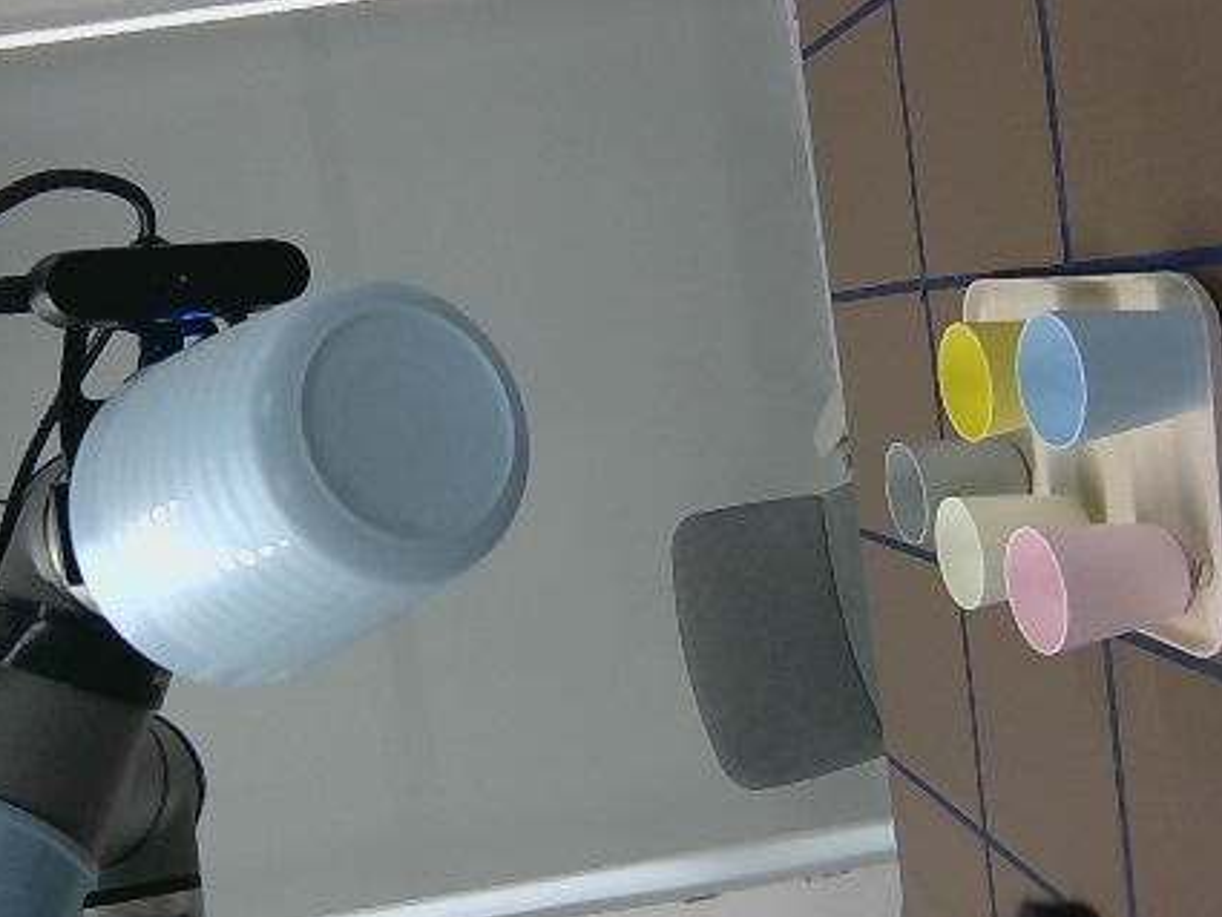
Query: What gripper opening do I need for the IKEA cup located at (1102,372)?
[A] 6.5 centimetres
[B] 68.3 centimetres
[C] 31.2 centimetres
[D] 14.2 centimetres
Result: [A] 6.5 centimetres
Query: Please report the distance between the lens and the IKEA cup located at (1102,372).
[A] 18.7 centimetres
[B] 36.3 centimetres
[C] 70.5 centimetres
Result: [C] 70.5 centimetres
